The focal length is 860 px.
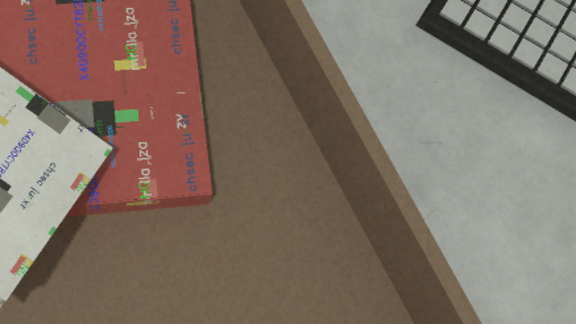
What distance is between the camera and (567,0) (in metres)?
0.629

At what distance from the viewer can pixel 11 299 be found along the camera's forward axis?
514 mm

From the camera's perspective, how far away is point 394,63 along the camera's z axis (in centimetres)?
61.1

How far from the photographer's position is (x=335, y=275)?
1.821 feet

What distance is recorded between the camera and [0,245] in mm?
442

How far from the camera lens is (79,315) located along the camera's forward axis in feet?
1.701
